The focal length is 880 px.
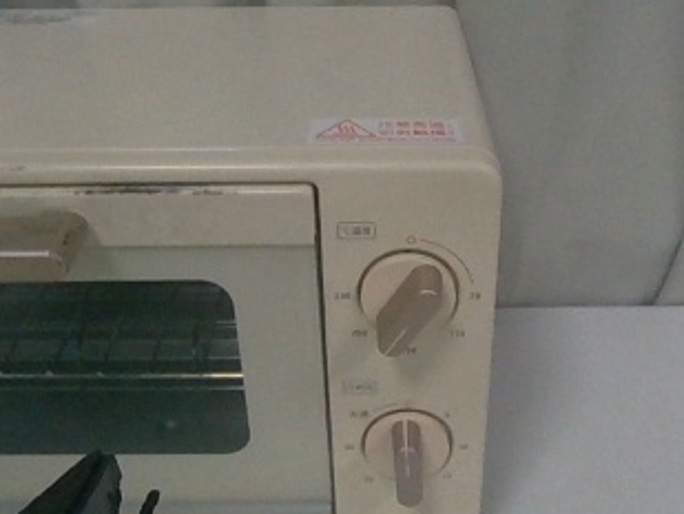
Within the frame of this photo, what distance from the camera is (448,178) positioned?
295 mm

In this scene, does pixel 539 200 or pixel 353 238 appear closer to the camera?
pixel 353 238

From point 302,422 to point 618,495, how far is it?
0.180 metres

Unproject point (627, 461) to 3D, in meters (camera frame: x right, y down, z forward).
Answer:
(0.149, 0.107, 0.454)

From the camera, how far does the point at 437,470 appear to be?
0.364 meters

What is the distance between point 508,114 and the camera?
0.494 meters

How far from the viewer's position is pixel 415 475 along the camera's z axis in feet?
1.161

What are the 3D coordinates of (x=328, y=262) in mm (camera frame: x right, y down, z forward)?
(-5, 2, 314)

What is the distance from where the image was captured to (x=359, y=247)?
1.018 ft

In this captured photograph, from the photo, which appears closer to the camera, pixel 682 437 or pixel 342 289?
pixel 342 289

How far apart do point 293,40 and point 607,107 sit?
0.189 meters

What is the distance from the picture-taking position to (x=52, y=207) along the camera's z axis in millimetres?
303

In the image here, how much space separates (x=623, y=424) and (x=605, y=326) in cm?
9.1

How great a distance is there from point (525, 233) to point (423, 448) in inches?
8.81

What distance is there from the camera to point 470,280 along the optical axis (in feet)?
1.031

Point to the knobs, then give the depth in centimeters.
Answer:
(410, 309), 30.6 centimeters

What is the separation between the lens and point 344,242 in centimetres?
31.0

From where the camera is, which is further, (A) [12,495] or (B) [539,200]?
(B) [539,200]
